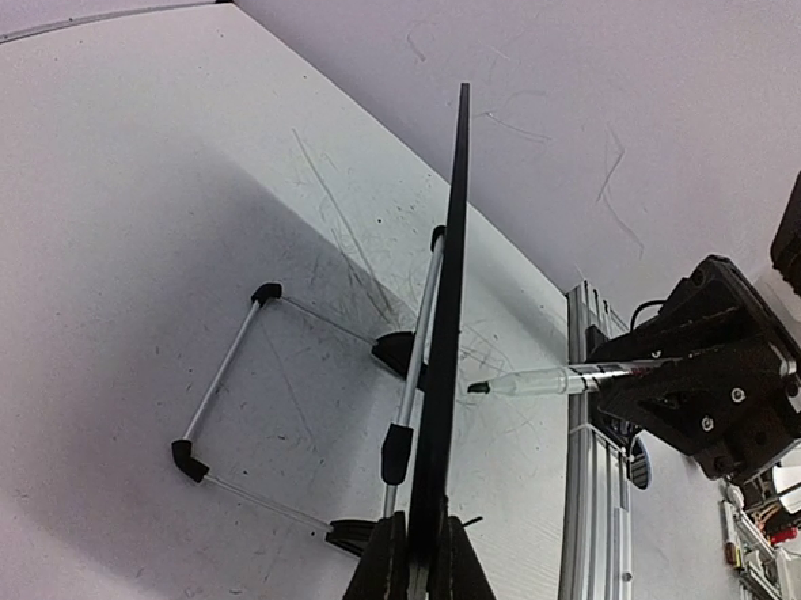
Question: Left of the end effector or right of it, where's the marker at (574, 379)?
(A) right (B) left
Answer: A

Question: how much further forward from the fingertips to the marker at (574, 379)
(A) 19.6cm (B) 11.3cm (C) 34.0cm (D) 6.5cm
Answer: D

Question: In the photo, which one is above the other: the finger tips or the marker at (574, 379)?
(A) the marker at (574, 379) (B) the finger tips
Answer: A

